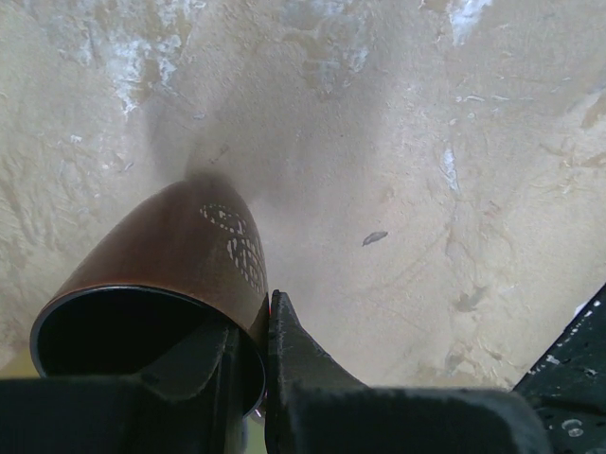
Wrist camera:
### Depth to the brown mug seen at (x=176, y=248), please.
~11.5 centimetres

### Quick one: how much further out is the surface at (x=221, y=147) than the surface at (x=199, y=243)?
~6.6 centimetres

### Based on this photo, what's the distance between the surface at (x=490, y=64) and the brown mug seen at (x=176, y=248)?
~14.5 centimetres

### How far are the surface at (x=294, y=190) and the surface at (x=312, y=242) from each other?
~3.4 centimetres

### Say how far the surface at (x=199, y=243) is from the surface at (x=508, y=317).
~21.5 centimetres

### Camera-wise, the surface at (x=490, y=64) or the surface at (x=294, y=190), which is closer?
the surface at (x=490, y=64)

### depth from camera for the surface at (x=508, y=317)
~25.7 centimetres

